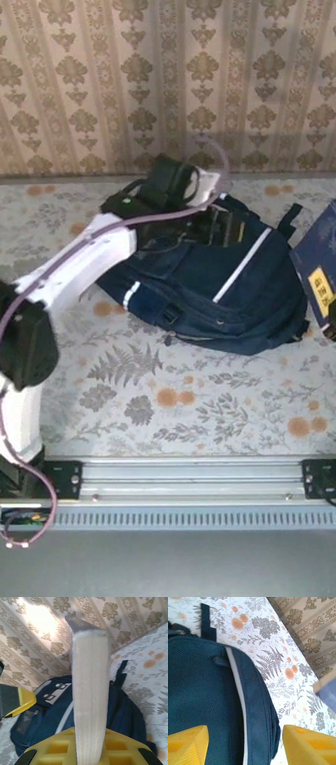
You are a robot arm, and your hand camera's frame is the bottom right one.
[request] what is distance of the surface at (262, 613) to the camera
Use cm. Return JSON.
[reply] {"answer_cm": 49.7}
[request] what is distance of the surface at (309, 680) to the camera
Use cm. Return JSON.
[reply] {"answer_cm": 53.4}
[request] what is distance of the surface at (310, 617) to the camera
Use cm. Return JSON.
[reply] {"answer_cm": 53.3}
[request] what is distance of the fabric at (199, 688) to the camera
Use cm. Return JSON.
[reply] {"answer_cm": 17.4}
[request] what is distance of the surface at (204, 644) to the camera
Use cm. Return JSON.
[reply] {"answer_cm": 20.3}
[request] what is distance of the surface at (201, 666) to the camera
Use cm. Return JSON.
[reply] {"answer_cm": 18.9}
